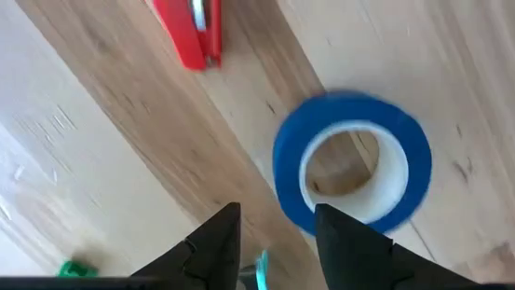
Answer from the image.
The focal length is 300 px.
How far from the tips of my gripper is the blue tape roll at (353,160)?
Approximately 0.054 m.

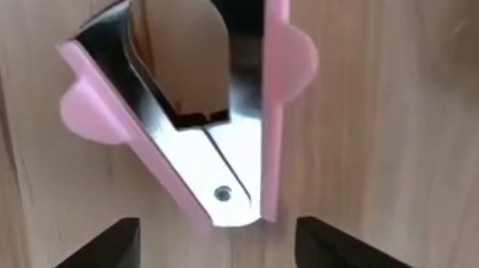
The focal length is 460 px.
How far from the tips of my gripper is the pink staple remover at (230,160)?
Approximately 0.021 m.

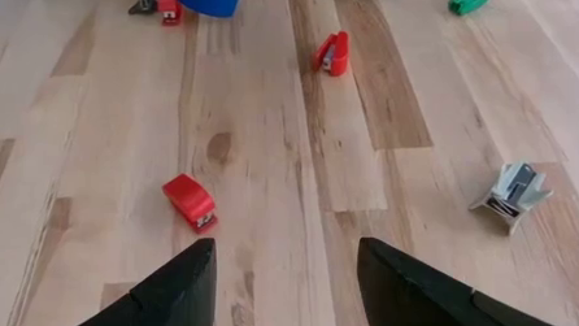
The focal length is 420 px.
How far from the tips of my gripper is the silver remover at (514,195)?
Approximately 0.199 m.

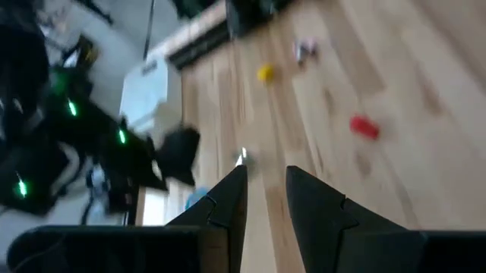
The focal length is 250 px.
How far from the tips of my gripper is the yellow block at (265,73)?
Approximately 0.397 m.

